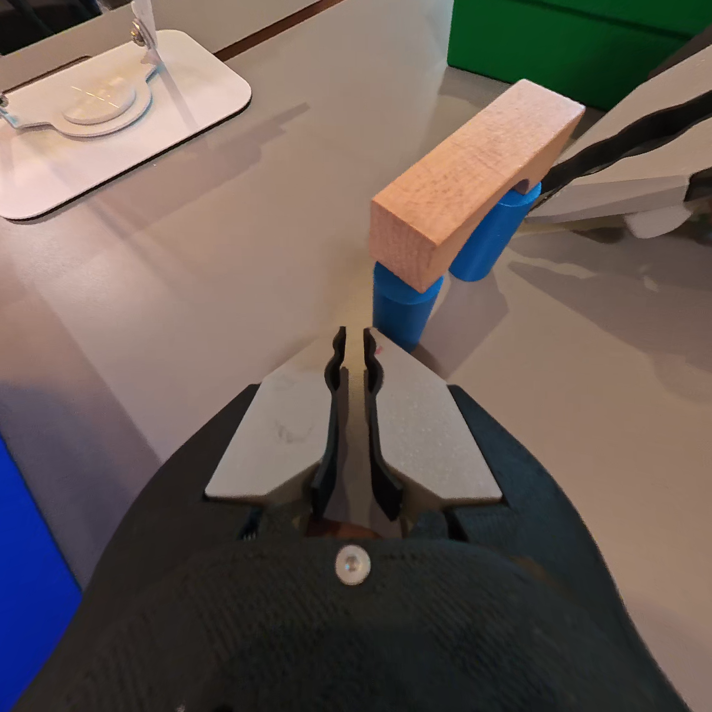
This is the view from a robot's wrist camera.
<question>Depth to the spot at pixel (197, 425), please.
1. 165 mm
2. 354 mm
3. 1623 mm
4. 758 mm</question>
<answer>1</answer>
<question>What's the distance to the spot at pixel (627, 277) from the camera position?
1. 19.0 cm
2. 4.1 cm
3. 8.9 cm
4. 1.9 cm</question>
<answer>1</answer>
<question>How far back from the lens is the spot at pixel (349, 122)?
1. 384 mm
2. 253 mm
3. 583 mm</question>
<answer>2</answer>
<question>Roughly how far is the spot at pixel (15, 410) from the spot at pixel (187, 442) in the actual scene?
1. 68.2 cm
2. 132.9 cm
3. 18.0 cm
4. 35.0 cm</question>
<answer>3</answer>
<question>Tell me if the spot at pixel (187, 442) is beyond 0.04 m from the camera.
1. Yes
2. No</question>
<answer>1</answer>
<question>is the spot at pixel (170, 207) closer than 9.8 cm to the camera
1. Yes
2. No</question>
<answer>2</answer>
